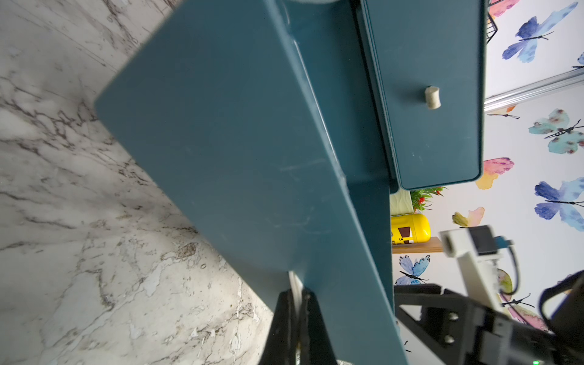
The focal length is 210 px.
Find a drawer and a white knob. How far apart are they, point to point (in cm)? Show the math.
Drawer: at (426, 37), depth ≈ 15.2 cm
White knob: at (432, 92), depth ≈ 16.0 cm
Gap in the image plane ≈ 3.6 cm
Depth gap = 16.0 - 15.2 = 0.8 cm
Distance = √(gap in the image plane² + depth gap²) = √(3.6² + 0.8²) = 3.7 cm
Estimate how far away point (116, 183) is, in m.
0.127
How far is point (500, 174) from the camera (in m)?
0.658
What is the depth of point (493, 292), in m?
0.201
